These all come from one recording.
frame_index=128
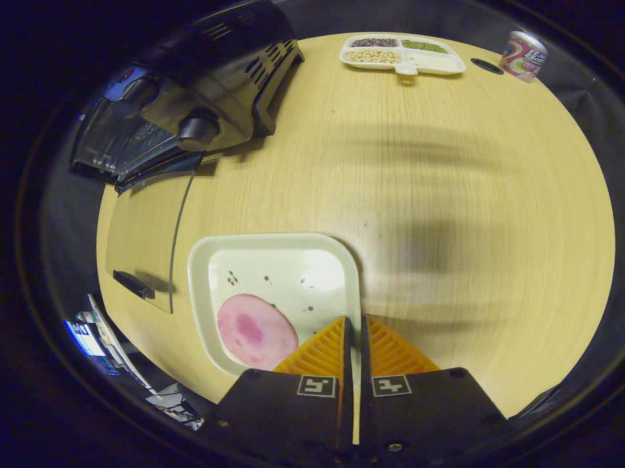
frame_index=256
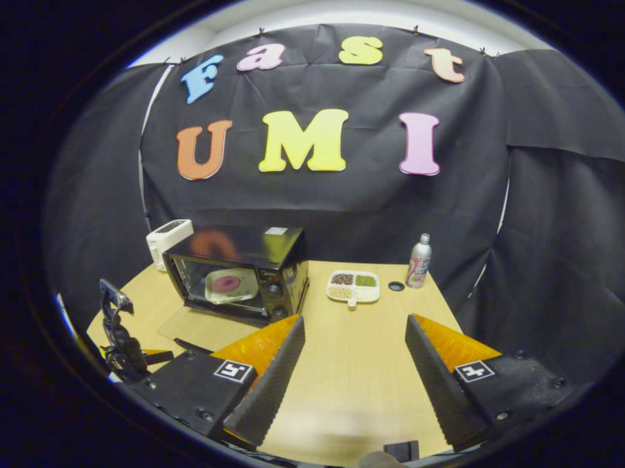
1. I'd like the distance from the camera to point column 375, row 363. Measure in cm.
34.0 cm.
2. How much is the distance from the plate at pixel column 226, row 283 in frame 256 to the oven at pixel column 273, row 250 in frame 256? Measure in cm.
22.0 cm.
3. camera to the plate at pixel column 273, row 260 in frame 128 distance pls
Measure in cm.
16.5 cm.
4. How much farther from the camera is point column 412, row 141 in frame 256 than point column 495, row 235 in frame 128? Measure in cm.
54.5 cm.
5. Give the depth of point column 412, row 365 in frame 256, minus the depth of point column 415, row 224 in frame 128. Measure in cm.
17.8 cm.
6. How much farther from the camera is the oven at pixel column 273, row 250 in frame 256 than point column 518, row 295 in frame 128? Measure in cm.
36.6 cm.
